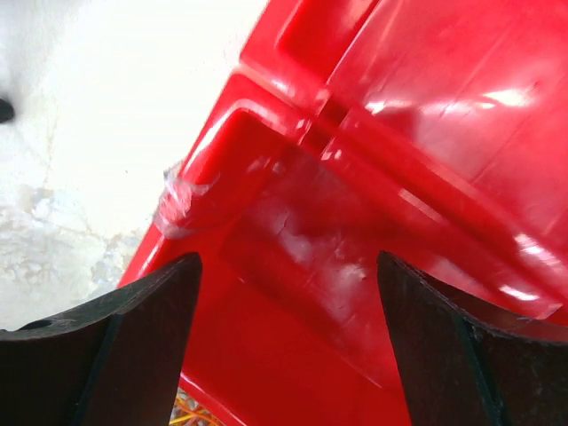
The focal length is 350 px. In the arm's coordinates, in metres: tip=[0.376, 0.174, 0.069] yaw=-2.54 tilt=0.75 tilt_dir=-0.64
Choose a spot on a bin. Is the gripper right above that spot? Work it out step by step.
Bin: at (288, 346)
Going straight down, the gripper lands at: (314, 236)
Gap right in the picture ≈ -0.010 m
Gap up in the picture ≈ -0.059 m
Picture right, in the arm's axes = (cos(yaw), sin(yaw)) = (cos(-2.54), sin(-2.54)) = (-0.824, -0.566)
Picture up, in the arm's axes = (-sin(yaw), cos(yaw)) = (0.566, -0.824)
Move = gap right × picture right + gap up × picture up = -0.010 × (-0.824, -0.566) + (-0.059) × (0.566, -0.824) = (-0.025, 0.054) m
Target = tip + move = (0.376, 0.174) + (-0.025, 0.054) = (0.351, 0.228) m
Distance to move = √((-0.025)² + 0.054²) = 0.060 m
Lined up (within 0.02 m)? 0.060 ≥ 0.02, so no
